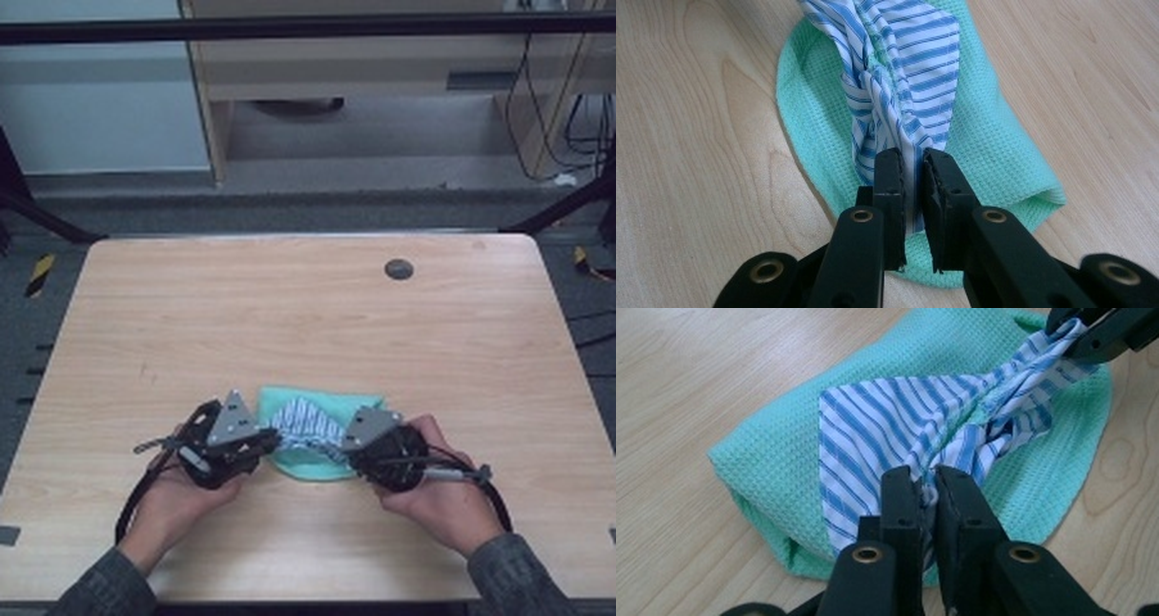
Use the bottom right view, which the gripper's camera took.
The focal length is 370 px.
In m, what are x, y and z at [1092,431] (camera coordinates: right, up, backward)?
(0.093, 0.014, -0.166)

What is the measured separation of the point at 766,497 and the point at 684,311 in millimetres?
199

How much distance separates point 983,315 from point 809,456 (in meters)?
0.116

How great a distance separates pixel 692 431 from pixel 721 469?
75 millimetres

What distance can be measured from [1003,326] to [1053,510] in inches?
3.88

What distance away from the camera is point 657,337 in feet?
0.802

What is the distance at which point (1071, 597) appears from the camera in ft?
0.186

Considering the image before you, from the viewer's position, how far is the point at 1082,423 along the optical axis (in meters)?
0.170

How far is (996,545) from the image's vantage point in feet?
0.238

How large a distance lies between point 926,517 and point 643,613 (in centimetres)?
12.5

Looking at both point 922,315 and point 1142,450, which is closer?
point 1142,450

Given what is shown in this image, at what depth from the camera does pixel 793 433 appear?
14.2 centimetres

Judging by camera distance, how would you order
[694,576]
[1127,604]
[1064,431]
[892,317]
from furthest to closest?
[892,317] → [1064,431] → [694,576] → [1127,604]

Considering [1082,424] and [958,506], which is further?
[1082,424]

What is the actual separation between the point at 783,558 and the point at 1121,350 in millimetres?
151

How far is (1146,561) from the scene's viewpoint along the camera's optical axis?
0.134m

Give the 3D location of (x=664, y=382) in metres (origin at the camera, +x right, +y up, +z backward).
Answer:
(-0.134, 0.047, -0.218)

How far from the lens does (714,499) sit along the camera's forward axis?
0.168m

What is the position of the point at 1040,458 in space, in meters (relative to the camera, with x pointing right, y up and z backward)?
(0.068, 0.001, -0.162)

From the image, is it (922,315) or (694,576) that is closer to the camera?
(694,576)

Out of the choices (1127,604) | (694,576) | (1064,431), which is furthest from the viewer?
(1064,431)

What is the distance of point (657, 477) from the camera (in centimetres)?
17.9

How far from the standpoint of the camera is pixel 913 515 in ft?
0.263
